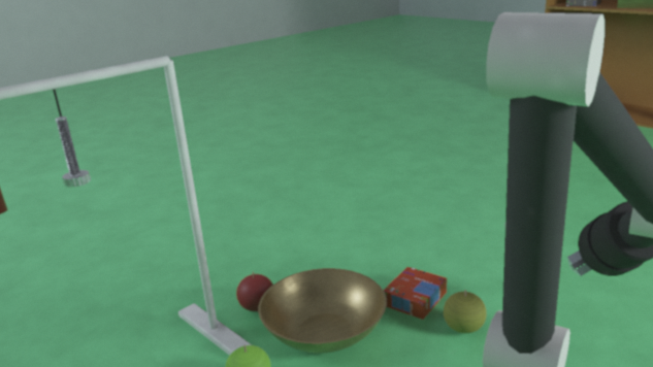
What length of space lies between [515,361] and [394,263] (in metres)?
0.54

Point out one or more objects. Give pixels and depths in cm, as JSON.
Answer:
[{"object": "bolt", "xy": [74, 172], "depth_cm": 66.7}, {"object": "bowl", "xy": [322, 309], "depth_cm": 91.3}, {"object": "box", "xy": [415, 292], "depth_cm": 89.9}]

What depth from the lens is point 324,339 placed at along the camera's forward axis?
84.7 cm

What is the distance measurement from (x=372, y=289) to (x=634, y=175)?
0.48 metres

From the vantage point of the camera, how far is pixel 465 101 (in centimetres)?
197.7

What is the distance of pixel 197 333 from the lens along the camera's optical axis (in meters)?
0.89

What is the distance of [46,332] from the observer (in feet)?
3.01

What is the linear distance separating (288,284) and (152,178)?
711 mm

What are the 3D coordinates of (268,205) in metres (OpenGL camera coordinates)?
(-0.129, -0.050, -1.297)

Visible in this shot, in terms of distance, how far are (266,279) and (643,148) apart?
0.60 m

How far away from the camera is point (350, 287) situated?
92.0cm

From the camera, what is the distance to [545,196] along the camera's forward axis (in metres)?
0.42

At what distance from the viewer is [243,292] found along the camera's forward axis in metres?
0.90

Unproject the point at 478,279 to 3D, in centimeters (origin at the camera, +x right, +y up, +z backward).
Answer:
(25.8, -16.4, -97.1)

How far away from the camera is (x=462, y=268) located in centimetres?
100.7
